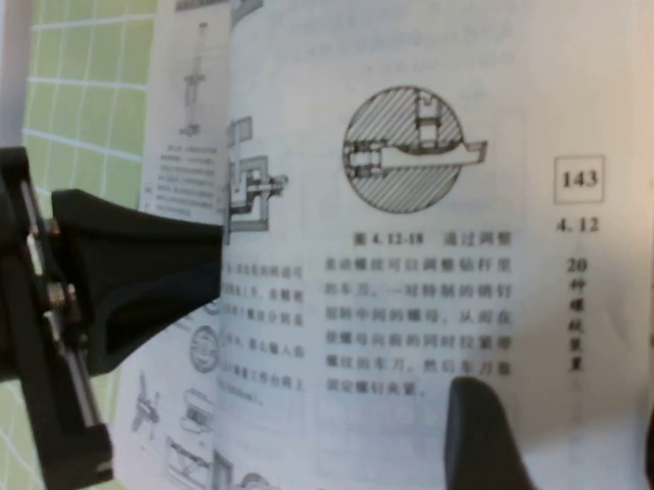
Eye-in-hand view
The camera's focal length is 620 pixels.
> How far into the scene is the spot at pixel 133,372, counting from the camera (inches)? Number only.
11.8
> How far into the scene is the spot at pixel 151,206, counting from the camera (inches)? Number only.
12.2
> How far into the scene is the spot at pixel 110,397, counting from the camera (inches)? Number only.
12.6
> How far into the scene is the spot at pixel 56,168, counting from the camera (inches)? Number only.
16.7
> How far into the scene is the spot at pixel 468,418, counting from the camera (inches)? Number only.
3.8
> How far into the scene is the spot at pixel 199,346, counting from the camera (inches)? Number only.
10.0
